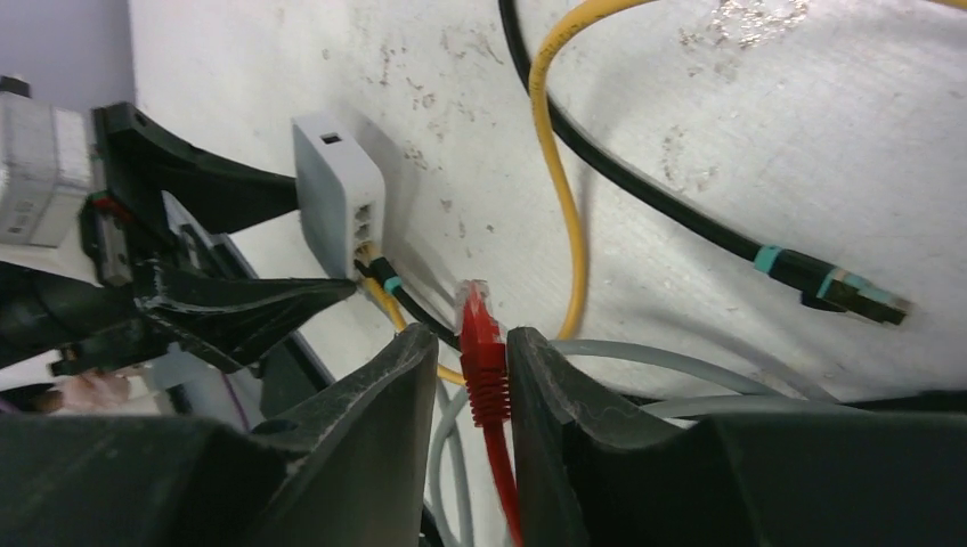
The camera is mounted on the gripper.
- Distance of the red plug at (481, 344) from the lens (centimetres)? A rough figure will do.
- About 14 cm
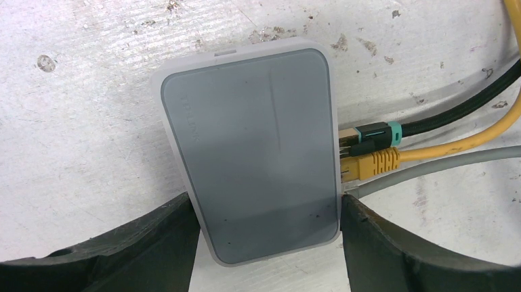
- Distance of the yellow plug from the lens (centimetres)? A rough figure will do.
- About 14 cm
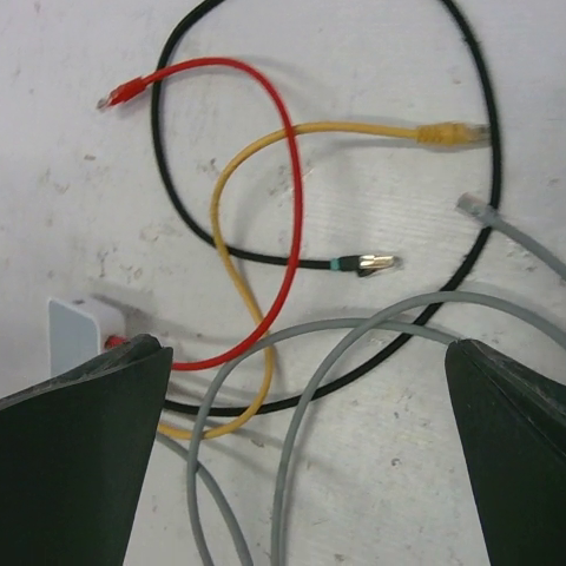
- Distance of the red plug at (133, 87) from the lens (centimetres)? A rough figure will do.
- About 40 cm
